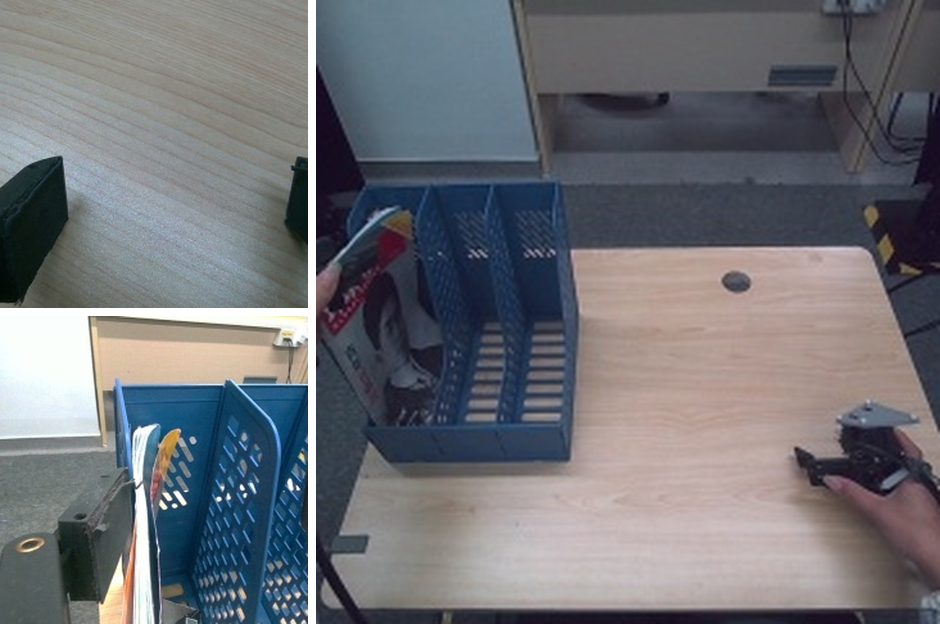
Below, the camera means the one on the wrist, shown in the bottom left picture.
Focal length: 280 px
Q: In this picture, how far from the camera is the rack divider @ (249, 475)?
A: Approx. 0.185 metres
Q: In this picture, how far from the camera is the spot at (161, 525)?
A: Approx. 0.300 metres
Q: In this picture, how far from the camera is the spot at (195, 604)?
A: Approx. 0.339 metres
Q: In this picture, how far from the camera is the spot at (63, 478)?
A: Approx. 1.473 metres
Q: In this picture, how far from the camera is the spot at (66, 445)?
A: Approx. 1.646 metres
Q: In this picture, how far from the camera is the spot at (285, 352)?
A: Approx. 1.517 metres
